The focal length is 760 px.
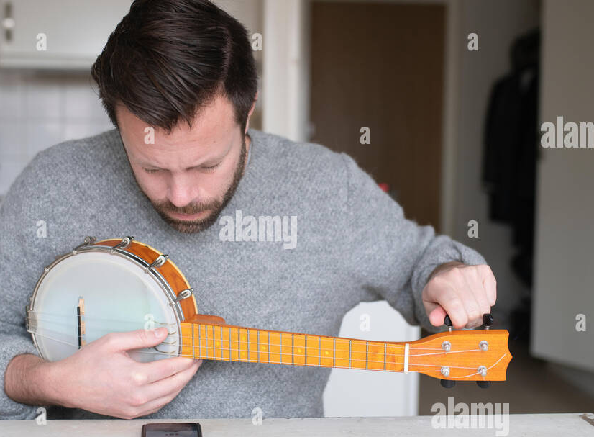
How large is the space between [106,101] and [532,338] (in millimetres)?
3419

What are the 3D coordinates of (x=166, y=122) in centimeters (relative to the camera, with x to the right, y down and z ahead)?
(-19, -14, 108)

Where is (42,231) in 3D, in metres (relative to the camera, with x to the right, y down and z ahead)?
(-0.44, 0.02, 1.29)

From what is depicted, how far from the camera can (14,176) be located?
335 cm

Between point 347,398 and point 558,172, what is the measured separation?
2155 millimetres

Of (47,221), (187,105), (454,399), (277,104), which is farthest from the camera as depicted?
(454,399)

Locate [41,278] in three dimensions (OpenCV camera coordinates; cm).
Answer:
(-40, 9, 116)

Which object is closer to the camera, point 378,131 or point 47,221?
point 47,221

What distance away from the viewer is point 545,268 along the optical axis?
3.95 m

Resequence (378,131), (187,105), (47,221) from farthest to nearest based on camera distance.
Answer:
(378,131) → (47,221) → (187,105)

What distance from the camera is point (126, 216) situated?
1316mm

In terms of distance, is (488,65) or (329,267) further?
(488,65)

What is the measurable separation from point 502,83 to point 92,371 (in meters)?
4.09

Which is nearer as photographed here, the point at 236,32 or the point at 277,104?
the point at 236,32

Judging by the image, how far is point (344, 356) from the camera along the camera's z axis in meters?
1.04

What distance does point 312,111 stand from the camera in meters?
5.00

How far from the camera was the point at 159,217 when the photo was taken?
1315 mm

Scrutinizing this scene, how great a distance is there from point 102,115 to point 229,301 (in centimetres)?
229

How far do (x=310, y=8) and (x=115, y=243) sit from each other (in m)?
4.09

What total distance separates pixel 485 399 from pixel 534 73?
190 cm

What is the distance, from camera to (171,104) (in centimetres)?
108

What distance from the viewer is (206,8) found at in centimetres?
117

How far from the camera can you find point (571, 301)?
150 inches
